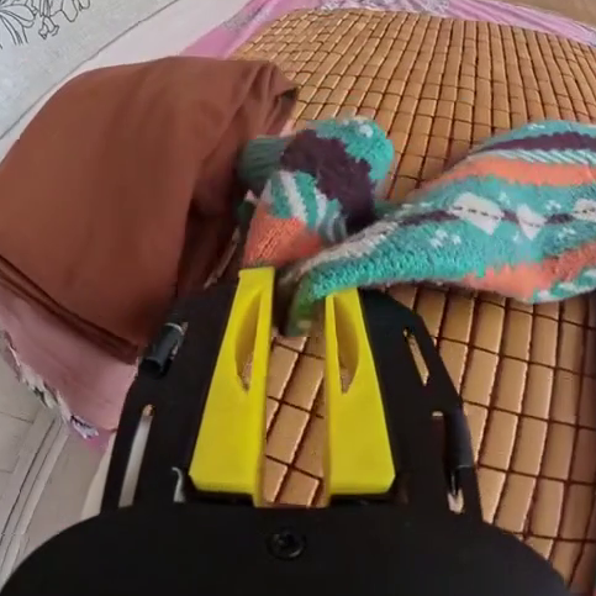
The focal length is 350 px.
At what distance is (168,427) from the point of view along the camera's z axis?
7.1cm

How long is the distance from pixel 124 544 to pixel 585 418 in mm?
272

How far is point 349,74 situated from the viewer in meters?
0.432

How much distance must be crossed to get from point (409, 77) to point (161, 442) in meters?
0.515

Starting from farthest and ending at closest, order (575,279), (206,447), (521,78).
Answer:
(521,78)
(575,279)
(206,447)

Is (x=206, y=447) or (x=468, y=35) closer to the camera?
(x=206, y=447)

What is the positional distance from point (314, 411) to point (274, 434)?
3.2cm

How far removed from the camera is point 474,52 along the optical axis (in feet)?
1.376

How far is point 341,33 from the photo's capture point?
1.694 ft

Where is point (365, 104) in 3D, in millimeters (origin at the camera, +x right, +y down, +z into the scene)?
(86, -242, 388)

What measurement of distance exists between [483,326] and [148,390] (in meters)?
0.232

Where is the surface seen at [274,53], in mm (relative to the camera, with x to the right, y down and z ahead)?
(-43, -429, 517)

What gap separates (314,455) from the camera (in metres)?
0.219

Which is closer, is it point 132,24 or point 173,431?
point 173,431

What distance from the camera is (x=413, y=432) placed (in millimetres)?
71

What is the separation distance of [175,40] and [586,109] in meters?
0.798

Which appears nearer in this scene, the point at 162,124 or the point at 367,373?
the point at 367,373

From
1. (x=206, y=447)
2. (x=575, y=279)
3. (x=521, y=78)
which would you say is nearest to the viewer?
(x=206, y=447)

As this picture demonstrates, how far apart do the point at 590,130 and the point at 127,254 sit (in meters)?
0.457

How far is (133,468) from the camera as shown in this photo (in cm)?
6.4

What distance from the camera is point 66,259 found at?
0.217m

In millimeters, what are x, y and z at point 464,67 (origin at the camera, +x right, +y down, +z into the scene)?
(245, -332, 400)

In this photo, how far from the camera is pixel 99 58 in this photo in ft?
1.603
